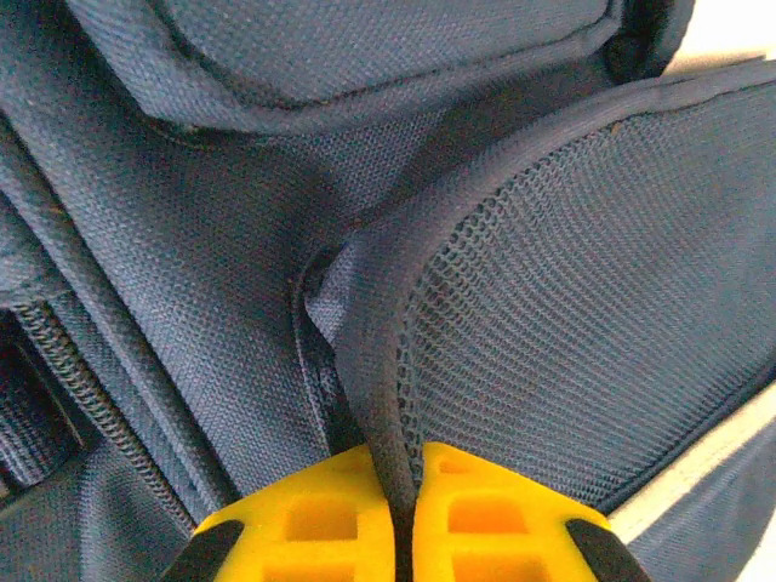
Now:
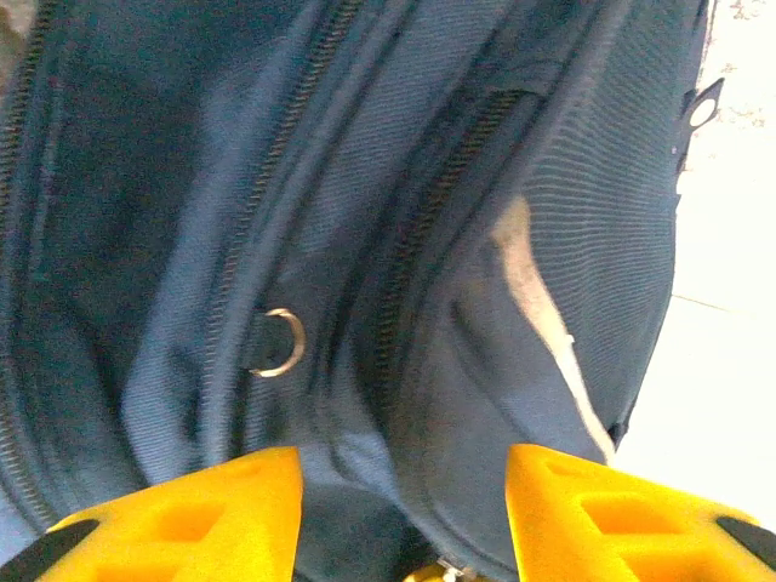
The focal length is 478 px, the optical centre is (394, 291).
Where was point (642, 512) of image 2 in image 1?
on the gripper
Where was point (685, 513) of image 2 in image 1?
on the gripper
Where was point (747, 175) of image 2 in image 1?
out of view
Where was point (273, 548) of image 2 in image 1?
on the gripper
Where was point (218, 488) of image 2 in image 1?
on the gripper
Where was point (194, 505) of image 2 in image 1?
on the gripper
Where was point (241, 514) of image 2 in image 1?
on the gripper
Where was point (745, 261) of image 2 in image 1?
out of view
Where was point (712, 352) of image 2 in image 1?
out of view
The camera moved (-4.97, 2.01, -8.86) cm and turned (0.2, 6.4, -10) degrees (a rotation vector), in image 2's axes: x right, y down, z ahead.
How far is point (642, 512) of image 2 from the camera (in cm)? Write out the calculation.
In image 1: it moves with the camera, so can't triangulate
Depth by eye: about 6.9 cm
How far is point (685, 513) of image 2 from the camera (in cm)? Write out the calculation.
In image 1: it moves with the camera, so can't triangulate
Depth by eye: about 6.3 cm
